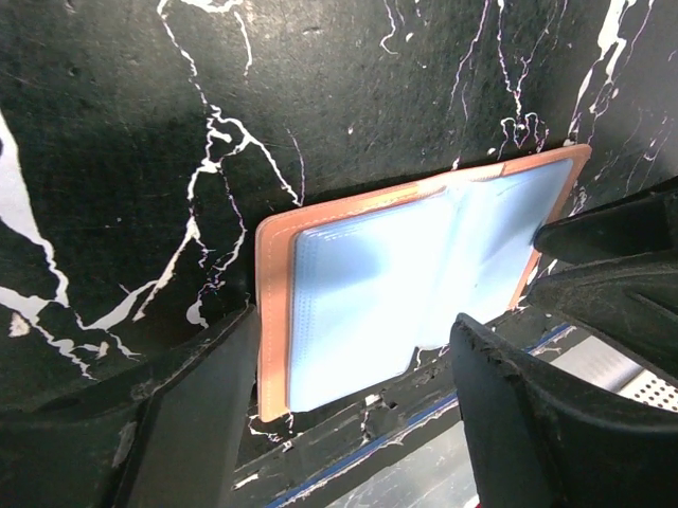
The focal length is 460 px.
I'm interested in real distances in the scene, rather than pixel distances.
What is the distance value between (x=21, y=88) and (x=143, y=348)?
0.082 metres

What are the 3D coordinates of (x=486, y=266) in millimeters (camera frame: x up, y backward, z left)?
(-6, -210, -69)

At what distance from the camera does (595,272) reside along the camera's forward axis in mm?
167

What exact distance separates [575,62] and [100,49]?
0.158 m

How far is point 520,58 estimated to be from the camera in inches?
5.91

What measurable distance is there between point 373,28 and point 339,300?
8.9 cm

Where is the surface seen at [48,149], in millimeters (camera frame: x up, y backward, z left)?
(21, -96, 59)

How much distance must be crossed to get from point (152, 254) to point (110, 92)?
0.044 m

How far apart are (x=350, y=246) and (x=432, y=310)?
0.074 metres

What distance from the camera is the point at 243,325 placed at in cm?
12.6

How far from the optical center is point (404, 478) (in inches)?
15.29

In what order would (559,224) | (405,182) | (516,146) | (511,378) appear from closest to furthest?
(511,378) < (405,182) < (516,146) < (559,224)

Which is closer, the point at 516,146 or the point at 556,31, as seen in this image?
the point at 556,31

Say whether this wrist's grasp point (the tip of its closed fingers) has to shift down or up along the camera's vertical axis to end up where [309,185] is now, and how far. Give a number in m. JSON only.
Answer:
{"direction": "up", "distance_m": 0.039}

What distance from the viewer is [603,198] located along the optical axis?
0.254 metres

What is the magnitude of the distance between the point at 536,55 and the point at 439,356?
6.78 inches

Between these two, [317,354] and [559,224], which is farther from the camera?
[559,224]

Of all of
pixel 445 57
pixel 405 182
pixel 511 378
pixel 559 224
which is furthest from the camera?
pixel 559 224

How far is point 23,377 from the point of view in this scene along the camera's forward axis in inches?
4.98

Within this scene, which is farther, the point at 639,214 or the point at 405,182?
the point at 639,214

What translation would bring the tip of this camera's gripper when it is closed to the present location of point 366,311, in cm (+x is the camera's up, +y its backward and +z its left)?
(-0.3, -2.9, -0.7)

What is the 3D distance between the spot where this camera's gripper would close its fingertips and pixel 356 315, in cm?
2.8

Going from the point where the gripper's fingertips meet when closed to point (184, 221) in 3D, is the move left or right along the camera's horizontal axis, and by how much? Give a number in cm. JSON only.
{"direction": "left", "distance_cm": 4.5}

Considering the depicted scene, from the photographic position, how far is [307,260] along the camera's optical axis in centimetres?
14.6

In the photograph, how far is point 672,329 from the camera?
6.41 inches

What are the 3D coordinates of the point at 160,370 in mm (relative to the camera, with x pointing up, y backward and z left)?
(-23, -91, 35)

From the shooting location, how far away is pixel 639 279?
159mm
